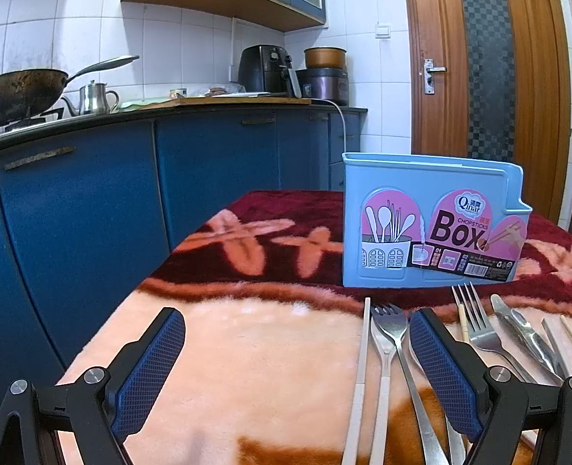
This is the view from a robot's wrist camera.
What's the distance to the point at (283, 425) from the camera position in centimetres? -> 13.9 centimeters
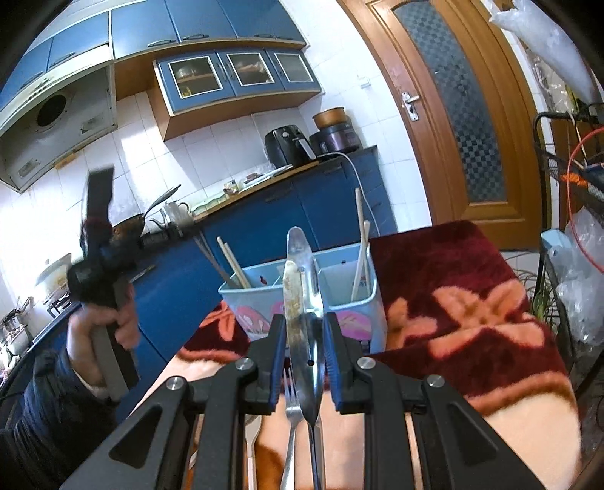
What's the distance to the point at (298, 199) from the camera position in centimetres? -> 103.6 centimeters
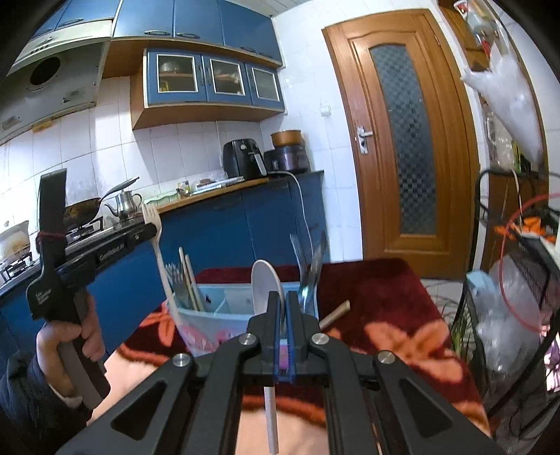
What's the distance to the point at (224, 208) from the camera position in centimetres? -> 93.8 centimeters
